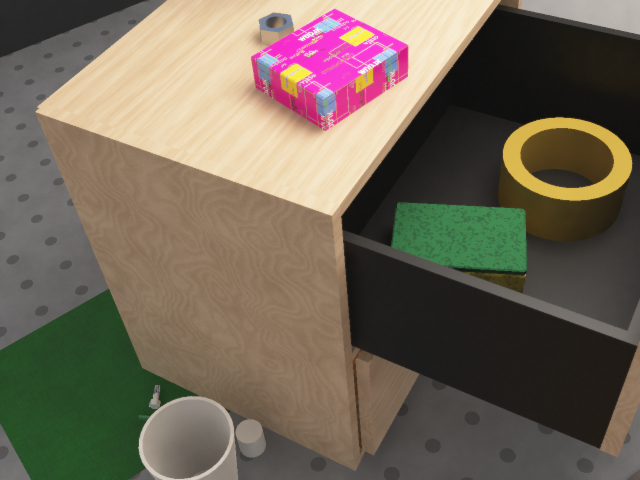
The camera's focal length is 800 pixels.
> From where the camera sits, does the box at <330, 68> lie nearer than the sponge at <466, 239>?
yes
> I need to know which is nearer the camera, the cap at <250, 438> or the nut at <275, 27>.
the nut
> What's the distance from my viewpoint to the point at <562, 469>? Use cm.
about 71.9cm
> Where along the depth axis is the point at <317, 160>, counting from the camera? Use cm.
about 52.7cm
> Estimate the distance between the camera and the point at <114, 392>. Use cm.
about 81.0cm
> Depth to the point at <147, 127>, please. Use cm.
about 56.4cm
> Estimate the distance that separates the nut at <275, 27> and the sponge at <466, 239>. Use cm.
about 22.6cm
